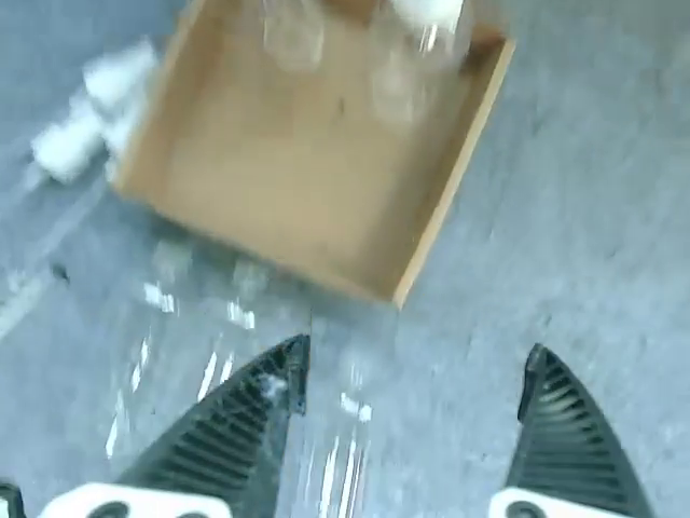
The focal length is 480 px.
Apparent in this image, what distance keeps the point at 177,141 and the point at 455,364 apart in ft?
0.646

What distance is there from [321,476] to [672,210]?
0.248 metres

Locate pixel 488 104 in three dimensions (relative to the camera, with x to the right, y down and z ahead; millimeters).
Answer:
(63, -75, 234)

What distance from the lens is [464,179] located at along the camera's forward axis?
10.76 inches

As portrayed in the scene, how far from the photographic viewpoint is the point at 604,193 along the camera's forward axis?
274 millimetres

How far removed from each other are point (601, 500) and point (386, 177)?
0.704 feet

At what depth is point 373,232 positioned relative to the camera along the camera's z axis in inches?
10.67

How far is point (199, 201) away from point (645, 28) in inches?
10.64

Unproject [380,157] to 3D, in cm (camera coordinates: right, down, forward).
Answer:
(1.3, -5.7, 27.2)

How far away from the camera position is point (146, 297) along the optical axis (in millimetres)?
272

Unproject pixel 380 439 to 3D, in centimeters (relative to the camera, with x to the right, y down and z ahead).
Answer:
(1.3, 10.2, 27.6)

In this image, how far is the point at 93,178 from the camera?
271mm

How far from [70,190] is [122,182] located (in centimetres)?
6.4

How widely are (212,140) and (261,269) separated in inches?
3.16

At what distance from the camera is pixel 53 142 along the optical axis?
0.831 ft

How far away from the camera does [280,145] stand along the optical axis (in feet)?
0.889

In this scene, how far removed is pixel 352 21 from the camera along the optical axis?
27.2 cm

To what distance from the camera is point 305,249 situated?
0.888 feet
